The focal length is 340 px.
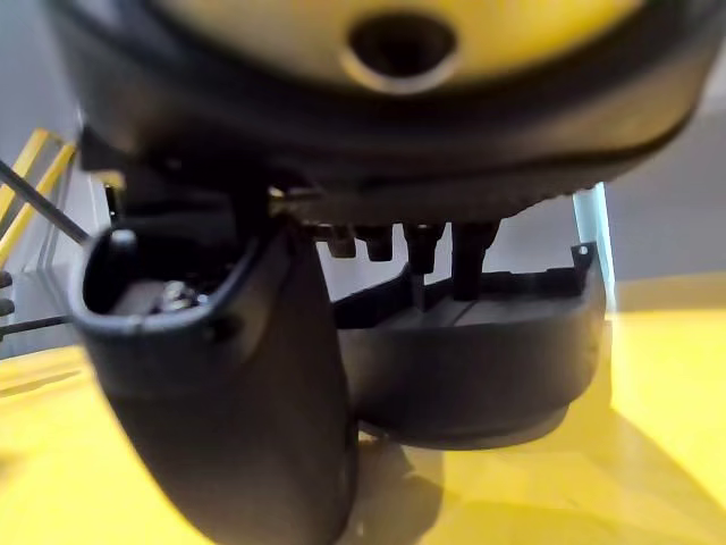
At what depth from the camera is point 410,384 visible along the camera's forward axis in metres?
0.123

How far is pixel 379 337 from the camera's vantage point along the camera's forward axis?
124 mm

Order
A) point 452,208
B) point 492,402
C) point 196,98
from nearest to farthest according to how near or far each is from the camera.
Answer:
point 196,98, point 452,208, point 492,402

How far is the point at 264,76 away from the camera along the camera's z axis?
0.151 ft

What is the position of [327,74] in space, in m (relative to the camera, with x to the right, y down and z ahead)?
(-0.006, -0.028, 0.046)

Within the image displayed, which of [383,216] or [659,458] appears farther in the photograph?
[659,458]

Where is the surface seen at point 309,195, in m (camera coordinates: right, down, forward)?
(-0.011, -0.015, 0.061)

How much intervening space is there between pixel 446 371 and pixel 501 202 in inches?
2.88

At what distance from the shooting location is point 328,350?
0.256 ft

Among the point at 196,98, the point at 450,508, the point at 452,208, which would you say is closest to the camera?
the point at 196,98

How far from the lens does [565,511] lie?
9.1cm

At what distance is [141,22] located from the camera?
41 mm

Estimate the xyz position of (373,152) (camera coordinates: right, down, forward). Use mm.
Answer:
(0, -20, 53)

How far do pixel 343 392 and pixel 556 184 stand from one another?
0.213ft

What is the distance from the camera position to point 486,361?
0.397 feet

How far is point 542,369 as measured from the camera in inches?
4.96

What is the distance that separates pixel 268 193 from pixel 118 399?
0.132 ft

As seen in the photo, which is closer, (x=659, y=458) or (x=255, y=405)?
(x=255, y=405)

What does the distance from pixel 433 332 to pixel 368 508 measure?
0.187 feet

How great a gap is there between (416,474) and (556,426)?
0.183ft

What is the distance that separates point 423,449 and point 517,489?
0.104ft

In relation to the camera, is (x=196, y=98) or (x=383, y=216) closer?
(x=196, y=98)

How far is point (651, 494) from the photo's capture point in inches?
3.54
